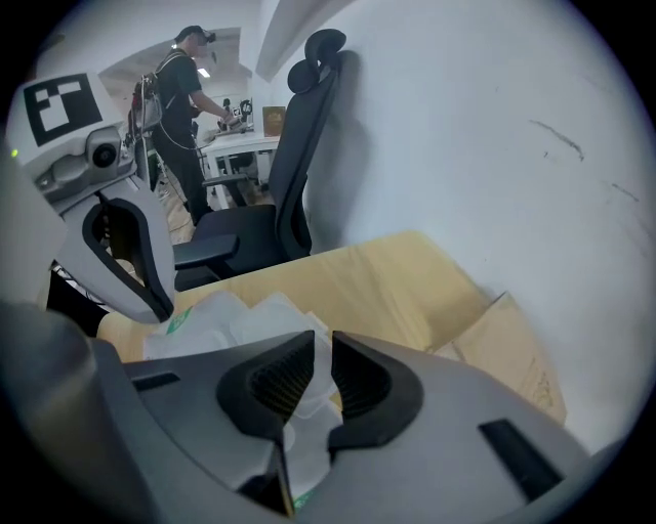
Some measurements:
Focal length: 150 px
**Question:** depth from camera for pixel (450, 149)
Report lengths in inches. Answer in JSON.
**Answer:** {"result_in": 7.2}

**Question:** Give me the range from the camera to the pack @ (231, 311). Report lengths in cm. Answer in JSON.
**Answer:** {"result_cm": 12.0}

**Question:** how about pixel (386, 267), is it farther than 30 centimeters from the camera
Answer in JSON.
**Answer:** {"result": false}

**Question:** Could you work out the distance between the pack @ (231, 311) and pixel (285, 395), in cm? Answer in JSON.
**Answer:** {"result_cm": 8.6}

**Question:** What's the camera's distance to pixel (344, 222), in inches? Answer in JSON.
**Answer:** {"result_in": 22.6}

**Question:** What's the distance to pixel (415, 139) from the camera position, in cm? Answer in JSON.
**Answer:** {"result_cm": 23.2}

